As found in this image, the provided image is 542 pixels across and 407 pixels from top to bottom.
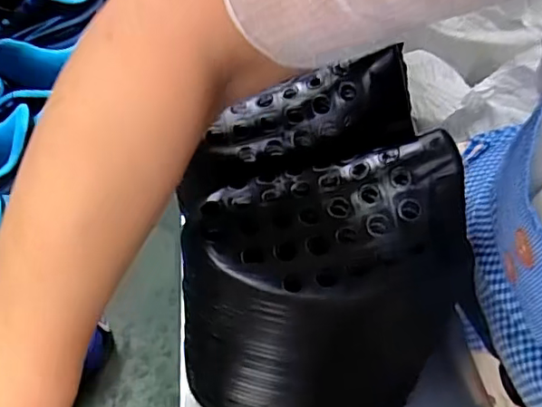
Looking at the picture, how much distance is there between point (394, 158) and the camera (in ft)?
0.947

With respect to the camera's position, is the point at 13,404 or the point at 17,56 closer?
the point at 13,404

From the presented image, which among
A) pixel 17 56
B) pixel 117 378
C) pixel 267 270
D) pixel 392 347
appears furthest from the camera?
pixel 17 56

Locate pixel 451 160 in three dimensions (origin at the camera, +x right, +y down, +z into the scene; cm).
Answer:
(8.9, -2.1, 28.1)

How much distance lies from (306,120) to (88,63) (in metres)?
0.137

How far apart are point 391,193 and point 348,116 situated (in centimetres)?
5.9

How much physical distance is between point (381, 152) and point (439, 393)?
0.205 m

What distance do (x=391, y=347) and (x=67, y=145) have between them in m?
0.225

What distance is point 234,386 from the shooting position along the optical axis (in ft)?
1.125

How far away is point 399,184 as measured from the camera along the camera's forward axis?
282 millimetres

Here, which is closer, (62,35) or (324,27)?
(324,27)

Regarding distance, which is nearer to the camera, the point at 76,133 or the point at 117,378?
the point at 76,133

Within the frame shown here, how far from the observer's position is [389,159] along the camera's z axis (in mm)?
290

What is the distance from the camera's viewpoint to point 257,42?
210 millimetres

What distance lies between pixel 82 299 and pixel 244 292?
3.50 inches

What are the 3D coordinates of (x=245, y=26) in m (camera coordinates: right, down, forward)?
(-0.010, -0.065, 0.207)

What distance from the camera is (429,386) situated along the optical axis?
402 millimetres

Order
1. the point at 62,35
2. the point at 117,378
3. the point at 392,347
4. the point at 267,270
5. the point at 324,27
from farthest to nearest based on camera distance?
1. the point at 62,35
2. the point at 117,378
3. the point at 392,347
4. the point at 267,270
5. the point at 324,27

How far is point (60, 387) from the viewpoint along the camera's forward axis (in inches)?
8.49

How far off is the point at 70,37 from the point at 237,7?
1.544 ft

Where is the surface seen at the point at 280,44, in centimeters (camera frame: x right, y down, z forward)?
(0.3, -5.9, 21.0)

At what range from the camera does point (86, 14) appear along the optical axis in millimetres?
604

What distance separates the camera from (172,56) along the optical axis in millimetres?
213
